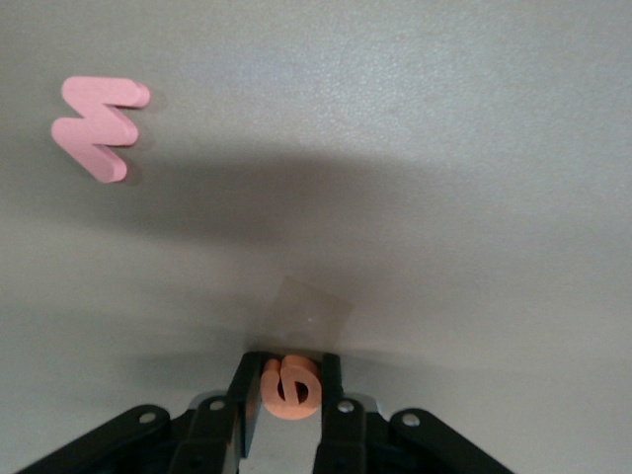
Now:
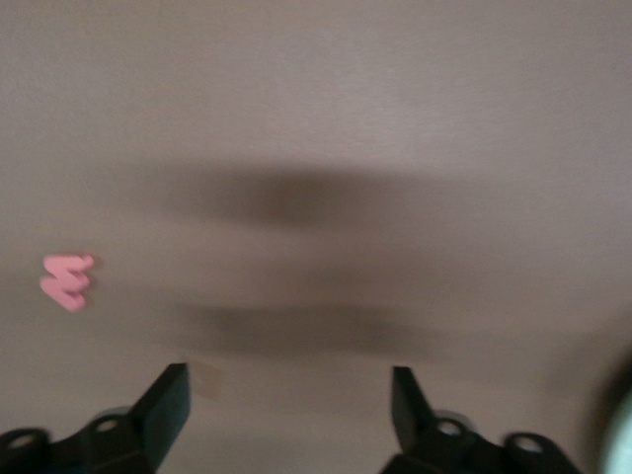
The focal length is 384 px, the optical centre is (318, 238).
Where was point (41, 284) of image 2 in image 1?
[54, 129]
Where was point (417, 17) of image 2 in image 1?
out of view
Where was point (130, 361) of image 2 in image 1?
[194, 278]
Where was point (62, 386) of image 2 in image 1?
[74, 315]
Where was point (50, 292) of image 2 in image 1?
[70, 144]
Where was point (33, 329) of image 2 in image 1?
[30, 215]
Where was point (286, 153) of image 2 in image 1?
out of view
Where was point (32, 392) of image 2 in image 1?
[21, 323]
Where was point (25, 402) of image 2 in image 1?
[8, 339]
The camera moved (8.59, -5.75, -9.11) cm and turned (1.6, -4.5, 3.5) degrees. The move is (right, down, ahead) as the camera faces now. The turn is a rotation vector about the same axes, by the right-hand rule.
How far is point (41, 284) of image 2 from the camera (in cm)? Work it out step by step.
Match in image 1: (54, 129)
Lens distortion: small
Corrected for the turn = (54, 129) rotated by (-1.6, 4.5, -3.5) degrees = (92, 160)
Shift in y = 160 - 284 = -124 px
Pixels from centre = 160 - 238 = -78 px
Depth = (focal length * move down - pixels from centre * move ahead) / shift = (384 * (-5.75) - (-78) * (-9.11)) / (-124) = (-2208 - 710.58) / (-124) = -2918.58 / (-124) = 23.5 cm
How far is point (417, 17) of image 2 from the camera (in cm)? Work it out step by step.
Match in image 1: out of view, so can't triangulate
Estimated depth: about 19.3 cm
